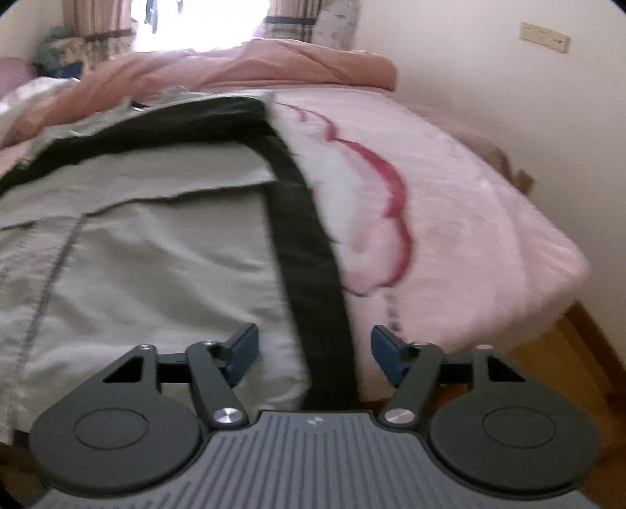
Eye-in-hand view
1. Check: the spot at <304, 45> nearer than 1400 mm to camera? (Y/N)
Y.
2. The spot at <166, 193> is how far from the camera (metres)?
Approximately 0.256 m.
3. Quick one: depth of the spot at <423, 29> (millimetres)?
Approximately 1272 mm.
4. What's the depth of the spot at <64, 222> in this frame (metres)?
Its depth is about 0.214 m.
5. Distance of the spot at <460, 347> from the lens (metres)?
0.188 m or so.
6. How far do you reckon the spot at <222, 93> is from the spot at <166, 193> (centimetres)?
Straight line: 61.0 cm.
